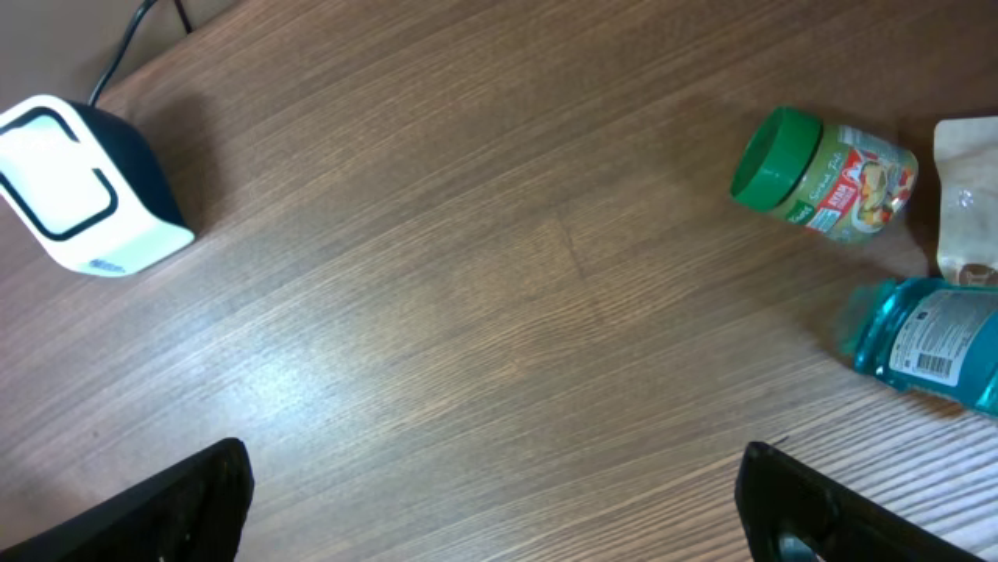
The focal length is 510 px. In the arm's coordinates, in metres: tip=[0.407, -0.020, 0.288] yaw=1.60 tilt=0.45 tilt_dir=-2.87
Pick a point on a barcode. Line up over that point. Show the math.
Barcode: pixel (933, 364)
Spot straight below the gripper: (541, 329)
Gap right in the image ≈ 0.226 m
Gap up in the image ≈ -0.010 m
Image right, in the arm's axes = (cos(yaw), sin(yaw)) = (cos(1.60), sin(1.60)) = (-0.029, 1.000)
Image up, in the arm's axes = (-sin(yaw), cos(yaw)) = (-1.000, -0.029)
Move = gap right · image right + gap up · image up = 0.226 · (-0.029, 1.000) + (-0.010) · (-1.000, -0.029) = (0.003, 0.226) m
Target = tip + move = (0.407, -0.020) + (0.003, 0.226) = (0.410, 0.206) m
Distance to move = √(0.003² + 0.226²) = 0.226 m
Lined up before the move (within 0.02 m)? 0.226 ≥ 0.02, so no
